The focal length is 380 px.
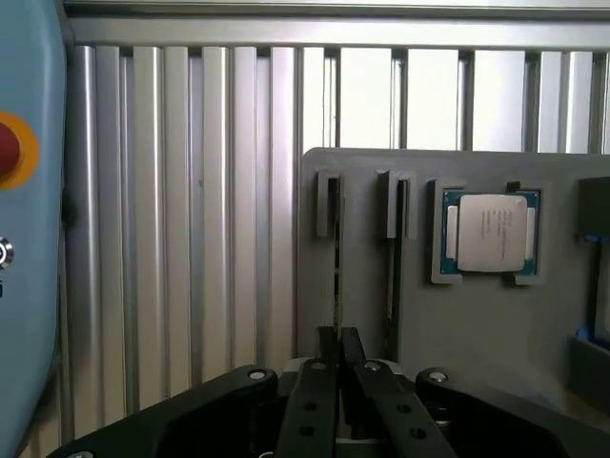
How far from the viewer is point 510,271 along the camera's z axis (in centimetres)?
20.5

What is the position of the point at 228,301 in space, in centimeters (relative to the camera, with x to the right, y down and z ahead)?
(-4.6, 4.1, 22.6)

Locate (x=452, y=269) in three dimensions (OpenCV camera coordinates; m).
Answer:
(0.082, 0.020, 0.206)

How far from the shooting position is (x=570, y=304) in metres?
0.218

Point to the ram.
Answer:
(335, 277)

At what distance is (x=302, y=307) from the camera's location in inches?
8.75

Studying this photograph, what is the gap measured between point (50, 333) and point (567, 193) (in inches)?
11.56

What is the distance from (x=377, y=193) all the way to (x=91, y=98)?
0.581 feet

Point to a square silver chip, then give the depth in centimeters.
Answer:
(492, 233), 20.2 centimeters

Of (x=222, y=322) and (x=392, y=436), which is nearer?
(x=392, y=436)

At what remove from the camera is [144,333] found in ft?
0.738

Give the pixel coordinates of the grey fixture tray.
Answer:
(477, 324)

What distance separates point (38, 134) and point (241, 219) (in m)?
0.109

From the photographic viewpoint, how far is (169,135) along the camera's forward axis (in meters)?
0.222

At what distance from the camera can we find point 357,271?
8.56 inches

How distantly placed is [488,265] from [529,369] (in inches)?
2.89

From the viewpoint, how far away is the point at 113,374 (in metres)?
0.225

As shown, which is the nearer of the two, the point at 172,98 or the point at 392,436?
the point at 392,436

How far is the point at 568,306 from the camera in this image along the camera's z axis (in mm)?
218
